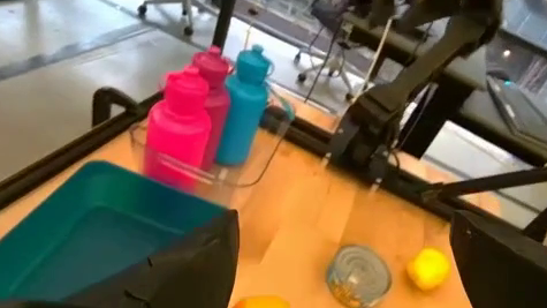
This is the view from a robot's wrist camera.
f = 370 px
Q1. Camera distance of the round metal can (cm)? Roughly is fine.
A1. 52

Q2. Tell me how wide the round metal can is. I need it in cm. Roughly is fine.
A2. 8

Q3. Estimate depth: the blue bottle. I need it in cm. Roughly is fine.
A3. 57

